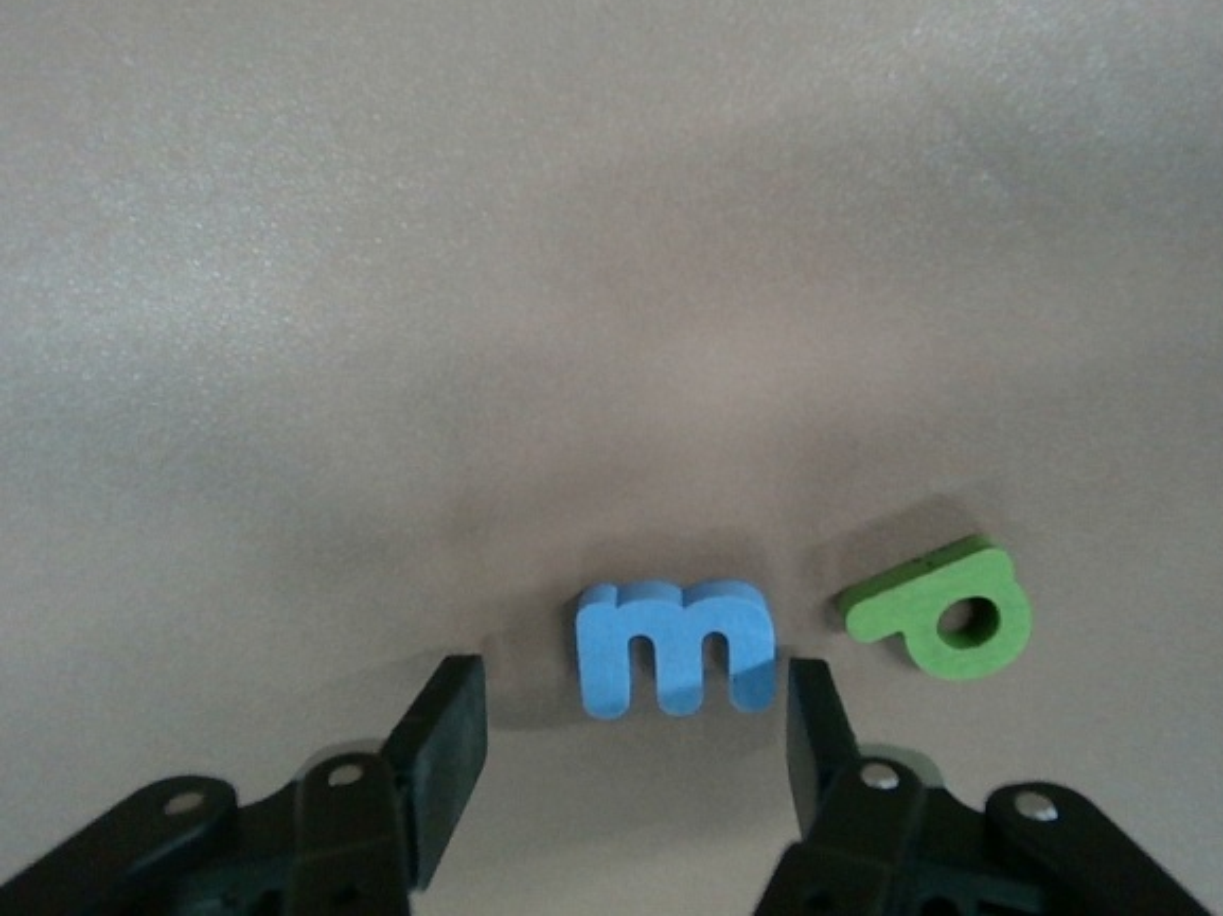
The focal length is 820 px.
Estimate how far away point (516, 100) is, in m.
0.14
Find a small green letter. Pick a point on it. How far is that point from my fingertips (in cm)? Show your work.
Where the fingertips would meet: at (633, 727), depth ~ 16.4 cm
Small green letter: at (906, 599), depth ~ 14.9 cm
Ahead = object depth - fingertip depth = 14.9 - 16.4 = -1.5 cm
Right of the fingertips ~ 5.1 cm
Down from the fingertips ~ -2.9 cm
Straight-line distance = sqrt(ahead**2 + right**2 + down**2) = sqrt((-1.5)**2 + 5.1**2 + (-2.9)**2) = 6.1 cm
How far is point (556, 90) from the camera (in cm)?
13.7
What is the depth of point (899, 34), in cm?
13.6
